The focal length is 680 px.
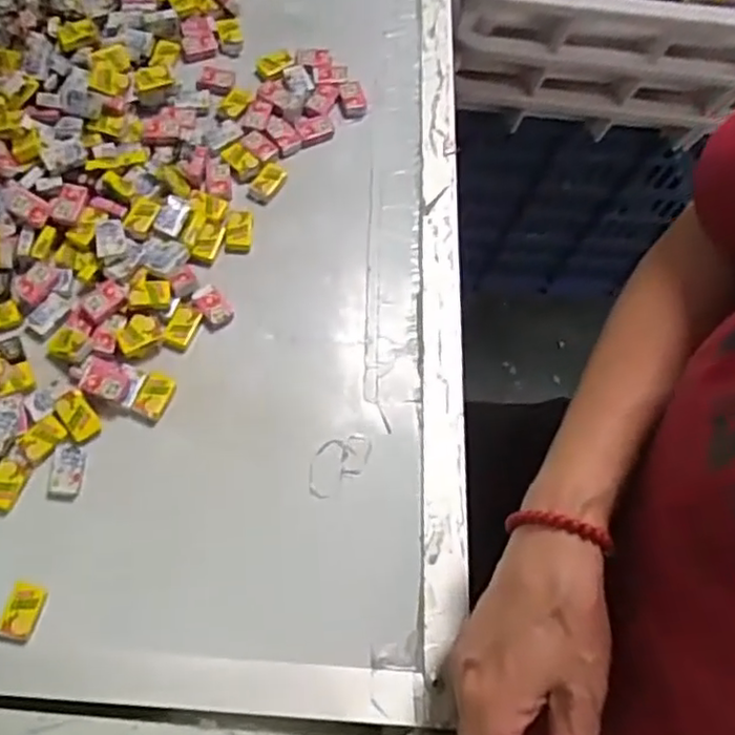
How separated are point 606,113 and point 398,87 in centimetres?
39.2

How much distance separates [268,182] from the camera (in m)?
0.457

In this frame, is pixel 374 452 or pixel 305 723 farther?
pixel 374 452

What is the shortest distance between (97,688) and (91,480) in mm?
105

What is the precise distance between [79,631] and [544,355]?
104.0 centimetres

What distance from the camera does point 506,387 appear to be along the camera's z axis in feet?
4.161

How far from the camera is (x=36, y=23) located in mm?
458

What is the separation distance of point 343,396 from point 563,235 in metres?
0.824

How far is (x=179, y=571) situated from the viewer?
36.2 centimetres

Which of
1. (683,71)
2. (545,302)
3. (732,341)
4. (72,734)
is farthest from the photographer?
(545,302)

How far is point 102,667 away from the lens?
33.9 cm

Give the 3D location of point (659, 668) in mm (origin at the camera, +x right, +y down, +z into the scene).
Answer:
(111, 117, 285)

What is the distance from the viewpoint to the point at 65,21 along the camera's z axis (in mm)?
472

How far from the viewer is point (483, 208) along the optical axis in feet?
3.382

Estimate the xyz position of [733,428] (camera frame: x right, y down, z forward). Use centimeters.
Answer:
(12.8, 2.1, 26.2)

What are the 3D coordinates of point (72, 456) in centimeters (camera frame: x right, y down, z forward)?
(-16.7, 5.0, 36.7)

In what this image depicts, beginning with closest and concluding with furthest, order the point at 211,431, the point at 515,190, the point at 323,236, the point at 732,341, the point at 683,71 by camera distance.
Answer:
the point at 732,341 → the point at 211,431 → the point at 323,236 → the point at 683,71 → the point at 515,190

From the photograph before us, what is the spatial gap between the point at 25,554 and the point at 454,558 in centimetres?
23.3

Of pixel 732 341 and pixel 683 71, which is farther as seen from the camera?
pixel 683 71

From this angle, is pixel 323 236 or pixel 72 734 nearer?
pixel 72 734

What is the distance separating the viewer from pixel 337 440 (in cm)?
40.2

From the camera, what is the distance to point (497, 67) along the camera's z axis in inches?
30.16

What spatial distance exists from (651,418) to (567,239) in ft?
2.846
